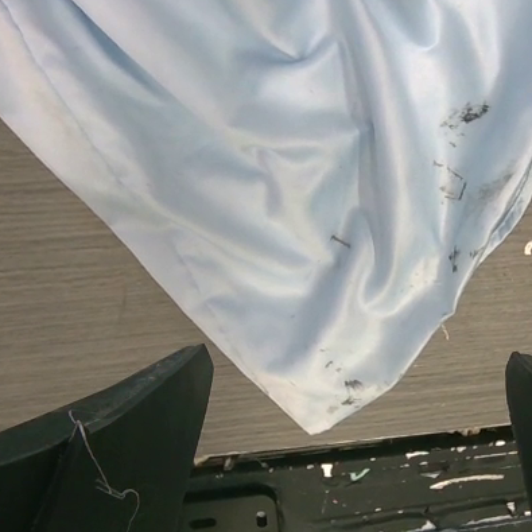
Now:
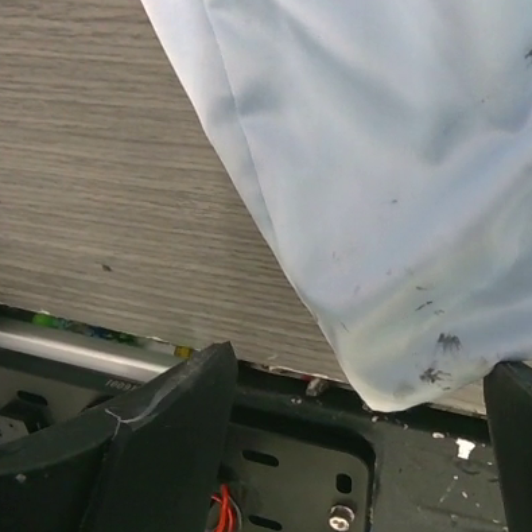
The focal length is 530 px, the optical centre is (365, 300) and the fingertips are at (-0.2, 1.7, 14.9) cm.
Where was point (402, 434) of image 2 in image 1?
[289, 474]
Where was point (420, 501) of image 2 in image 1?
[310, 518]
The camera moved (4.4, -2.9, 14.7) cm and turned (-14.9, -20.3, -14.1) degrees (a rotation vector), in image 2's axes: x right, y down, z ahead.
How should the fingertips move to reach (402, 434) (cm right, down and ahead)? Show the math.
Match in image 1: (289, 474)
Lens distortion: small
With the camera's turn undone = (289, 474) rotated by (14.9, 20.3, 14.1) degrees = (455, 331)
Shift in y = 331 - 434 = -103 px
Pixels from centre = 331 - 300 = 31 px
Depth = (focal length * move down - pixels from centre * move ahead) / shift = (530 * (-2.9) - 31 * 14.7) / (-103) = (-1537 - 455.7) / (-103) = -1992.7 / (-103) = 19.3 cm
Right of the camera = (x - centre x) * depth / focal length = (402 - 365) * 19.3 / 530 = 1.3 cm
Down from the camera = (y - centre y) * depth / focal length = (434 - 300) * 19.3 / 530 = 4.9 cm
Offset = (right, down, depth) - fingertips = (1.3, 4.9, 19.3) - (-0.2, 1.7, 14.9) = (1.5, 3.2, 4.4) cm
Between the fingers? no
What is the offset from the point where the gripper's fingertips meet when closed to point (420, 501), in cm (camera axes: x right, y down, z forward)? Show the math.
Match in image 1: (310, 518)
Lens distortion: small
With the camera's turn undone = (310, 518) rotated by (14.9, 20.3, 14.1) degrees = (464, 375)
Shift in y = 375 - 501 = -126 px
Pixels from centre = 375 - 300 = 75 px
Depth = (focal length * move down - pixels from centre * move ahead) / shift = (530 * (-2.9) - 75 * 14.7) / (-126) = (-1537 - 1102.5) / (-126) = -2639.5 / (-126) = 20.9 cm
Right of the camera = (x - centre x) * depth / focal length = (420 - 365) * 20.9 / 530 = 2.2 cm
Down from the camera = (y - centre y) * depth / focal length = (501 - 300) * 20.9 / 530 = 7.9 cm
Offset = (right, down, depth) - fingertips = (2.2, 7.9, 20.9) - (-0.2, 1.7, 14.9) = (2.4, 6.2, 6.0) cm
Between the fingers? no
